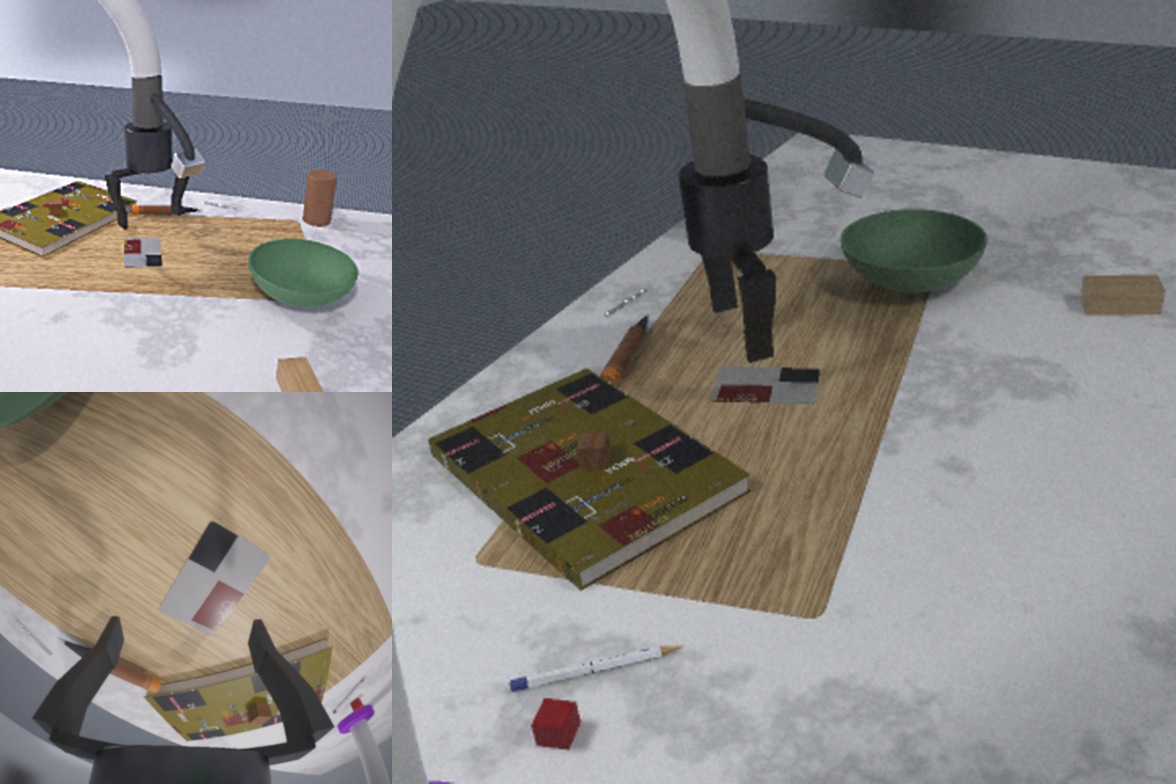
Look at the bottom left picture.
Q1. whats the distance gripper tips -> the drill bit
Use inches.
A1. About 7.4 inches.

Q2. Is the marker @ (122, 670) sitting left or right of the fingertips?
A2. Left.

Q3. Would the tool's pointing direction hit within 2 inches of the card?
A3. Yep.

